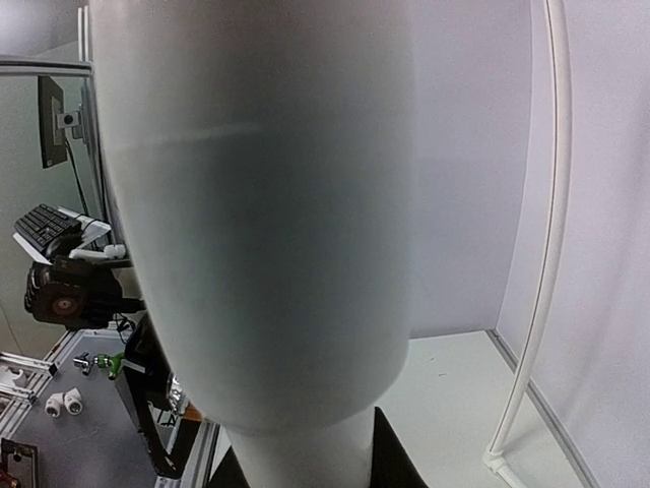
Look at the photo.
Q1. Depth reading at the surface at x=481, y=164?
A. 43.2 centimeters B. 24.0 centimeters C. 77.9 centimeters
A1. C.

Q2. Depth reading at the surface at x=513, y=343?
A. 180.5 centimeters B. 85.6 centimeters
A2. B.

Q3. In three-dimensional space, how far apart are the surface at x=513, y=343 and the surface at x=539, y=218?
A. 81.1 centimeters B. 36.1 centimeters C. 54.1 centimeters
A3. B.

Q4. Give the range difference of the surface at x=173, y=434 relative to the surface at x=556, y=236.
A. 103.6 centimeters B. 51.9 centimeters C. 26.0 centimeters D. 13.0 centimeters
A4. C.

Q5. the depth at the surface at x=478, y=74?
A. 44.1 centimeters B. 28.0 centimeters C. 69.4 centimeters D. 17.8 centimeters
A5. C.

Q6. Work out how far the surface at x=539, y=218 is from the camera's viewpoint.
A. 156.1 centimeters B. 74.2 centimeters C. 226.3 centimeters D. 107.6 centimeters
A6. B.

